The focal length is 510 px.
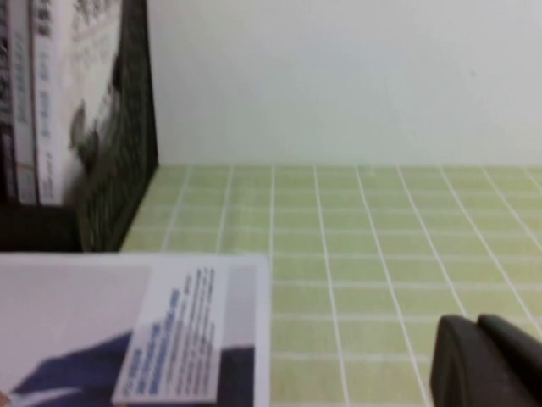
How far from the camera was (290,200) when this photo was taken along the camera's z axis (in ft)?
1.693

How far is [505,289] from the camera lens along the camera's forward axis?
40.8cm

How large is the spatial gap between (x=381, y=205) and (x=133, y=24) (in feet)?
0.938

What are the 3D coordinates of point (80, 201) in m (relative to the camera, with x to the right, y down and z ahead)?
(-0.116, -0.005, 0.325)

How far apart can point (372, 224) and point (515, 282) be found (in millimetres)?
129

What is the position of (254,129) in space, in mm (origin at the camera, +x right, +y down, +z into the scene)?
(-11, -88, 561)

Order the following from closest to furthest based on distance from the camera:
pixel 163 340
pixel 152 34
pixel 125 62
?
1. pixel 163 340
2. pixel 125 62
3. pixel 152 34

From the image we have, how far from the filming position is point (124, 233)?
44.8cm

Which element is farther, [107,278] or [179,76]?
[179,76]

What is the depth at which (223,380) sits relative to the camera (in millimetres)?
253

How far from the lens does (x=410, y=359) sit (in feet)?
1.125

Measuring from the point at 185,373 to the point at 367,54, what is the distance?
388 mm

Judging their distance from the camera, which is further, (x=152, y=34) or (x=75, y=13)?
(x=152, y=34)

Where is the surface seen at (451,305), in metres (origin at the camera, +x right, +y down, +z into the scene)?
(0.142, 0.073, 0.389)

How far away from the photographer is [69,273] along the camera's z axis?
31.6 centimetres

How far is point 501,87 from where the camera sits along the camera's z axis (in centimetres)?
54.5

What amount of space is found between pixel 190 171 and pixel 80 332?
0.306 m

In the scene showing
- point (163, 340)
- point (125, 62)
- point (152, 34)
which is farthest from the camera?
point (152, 34)

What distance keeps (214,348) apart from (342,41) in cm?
36.2

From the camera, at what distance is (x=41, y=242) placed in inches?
12.93

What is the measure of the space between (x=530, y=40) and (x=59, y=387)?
526 millimetres

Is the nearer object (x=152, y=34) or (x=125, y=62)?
(x=125, y=62)

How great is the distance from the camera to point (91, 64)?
1.119 ft
